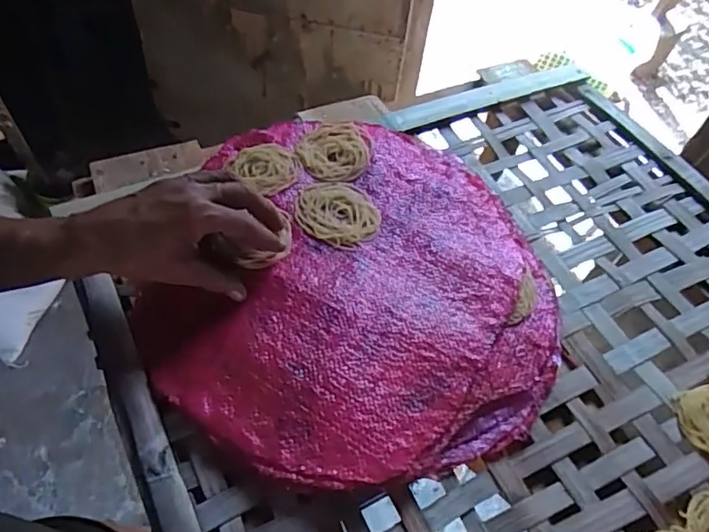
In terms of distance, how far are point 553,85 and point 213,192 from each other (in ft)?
1.485

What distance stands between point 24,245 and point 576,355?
1.465ft

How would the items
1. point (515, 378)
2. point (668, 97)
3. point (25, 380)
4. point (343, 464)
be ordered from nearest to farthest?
1. point (343, 464)
2. point (515, 378)
3. point (25, 380)
4. point (668, 97)

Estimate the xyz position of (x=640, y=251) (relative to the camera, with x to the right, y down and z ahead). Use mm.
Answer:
(281, -14, 558)

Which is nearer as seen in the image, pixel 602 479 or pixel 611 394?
pixel 602 479

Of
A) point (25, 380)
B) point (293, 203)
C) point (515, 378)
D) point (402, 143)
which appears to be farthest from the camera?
point (25, 380)

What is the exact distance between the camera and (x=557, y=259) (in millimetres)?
546

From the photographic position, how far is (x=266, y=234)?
43.9 centimetres

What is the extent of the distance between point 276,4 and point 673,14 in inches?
73.08

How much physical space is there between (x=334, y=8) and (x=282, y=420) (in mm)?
1112

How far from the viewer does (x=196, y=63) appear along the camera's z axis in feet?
4.625

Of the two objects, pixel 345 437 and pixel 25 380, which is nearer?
pixel 345 437

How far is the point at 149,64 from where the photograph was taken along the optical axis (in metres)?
1.465

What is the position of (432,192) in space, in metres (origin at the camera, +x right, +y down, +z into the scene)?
(0.074, -0.070, 0.539)

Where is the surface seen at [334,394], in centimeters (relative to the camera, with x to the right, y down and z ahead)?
(-1.5, 9.6, 41.1)

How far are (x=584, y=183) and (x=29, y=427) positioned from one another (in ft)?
4.199

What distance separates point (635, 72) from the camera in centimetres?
194.3

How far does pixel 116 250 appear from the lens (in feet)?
1.296

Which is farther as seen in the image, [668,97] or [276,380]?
[668,97]

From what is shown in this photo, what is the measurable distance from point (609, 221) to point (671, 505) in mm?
274

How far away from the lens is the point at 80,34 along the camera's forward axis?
4.987ft

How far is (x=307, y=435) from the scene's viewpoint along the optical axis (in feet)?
1.300

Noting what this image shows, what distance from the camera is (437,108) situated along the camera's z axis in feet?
2.042
